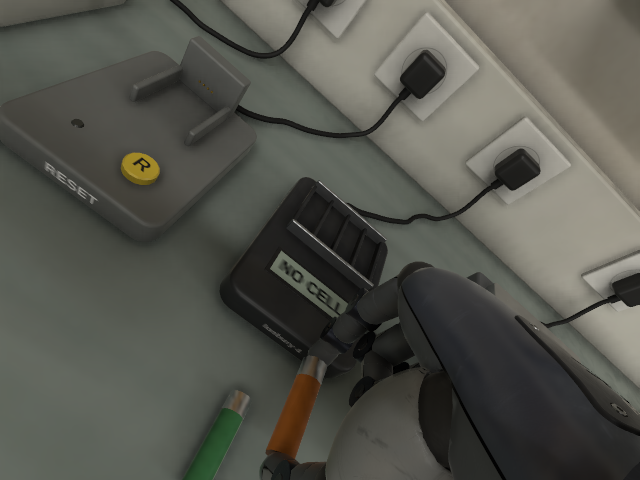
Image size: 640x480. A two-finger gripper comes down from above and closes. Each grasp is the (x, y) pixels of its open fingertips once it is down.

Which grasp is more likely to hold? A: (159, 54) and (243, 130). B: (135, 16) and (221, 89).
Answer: A

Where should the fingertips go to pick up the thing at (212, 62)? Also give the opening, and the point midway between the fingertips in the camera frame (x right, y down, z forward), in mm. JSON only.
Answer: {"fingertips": [[147, 65], [245, 117]], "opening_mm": 80, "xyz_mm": [-96, -117, 294]}

